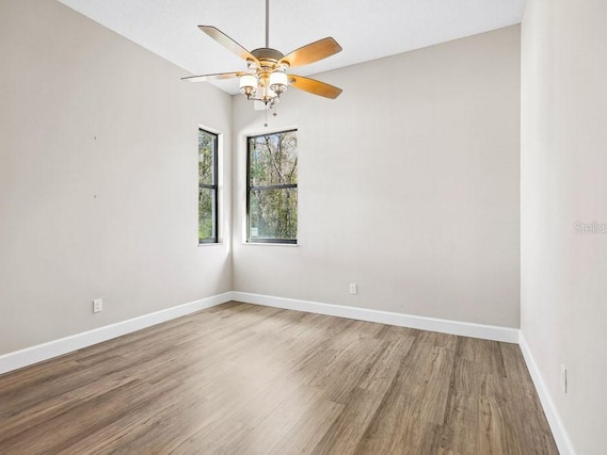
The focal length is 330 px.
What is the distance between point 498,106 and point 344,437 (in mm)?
3186

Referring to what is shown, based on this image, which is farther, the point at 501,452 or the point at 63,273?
the point at 63,273

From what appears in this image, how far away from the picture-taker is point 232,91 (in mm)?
4644

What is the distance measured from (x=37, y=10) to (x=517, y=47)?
4204mm

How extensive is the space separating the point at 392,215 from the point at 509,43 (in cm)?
197

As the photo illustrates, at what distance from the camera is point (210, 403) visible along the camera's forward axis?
209 centimetres

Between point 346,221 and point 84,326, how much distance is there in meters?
2.89

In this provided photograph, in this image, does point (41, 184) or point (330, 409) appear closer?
point (330, 409)

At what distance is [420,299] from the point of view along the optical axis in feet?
11.8

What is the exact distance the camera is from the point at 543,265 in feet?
7.08

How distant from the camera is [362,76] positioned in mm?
3905

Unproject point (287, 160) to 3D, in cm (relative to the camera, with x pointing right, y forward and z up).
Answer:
(-22, 457, 92)

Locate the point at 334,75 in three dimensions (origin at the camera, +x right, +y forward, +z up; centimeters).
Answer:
(38, 408, 187)

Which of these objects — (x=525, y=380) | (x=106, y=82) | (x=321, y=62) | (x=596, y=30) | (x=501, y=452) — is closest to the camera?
(x=596, y=30)

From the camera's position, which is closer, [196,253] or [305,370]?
[305,370]

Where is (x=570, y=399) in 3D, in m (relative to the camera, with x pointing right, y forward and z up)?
(1.26, 1.60, -0.81)

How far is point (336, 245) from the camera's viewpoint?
408 centimetres

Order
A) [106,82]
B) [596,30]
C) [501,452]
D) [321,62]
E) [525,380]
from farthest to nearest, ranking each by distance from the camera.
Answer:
[321,62] > [106,82] > [525,380] > [501,452] > [596,30]

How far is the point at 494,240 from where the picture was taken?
10.7 feet

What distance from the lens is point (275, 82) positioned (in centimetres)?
226

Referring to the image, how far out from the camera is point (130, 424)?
1.86 meters

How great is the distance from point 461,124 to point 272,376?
9.77ft

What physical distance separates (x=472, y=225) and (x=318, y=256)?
1.76 m
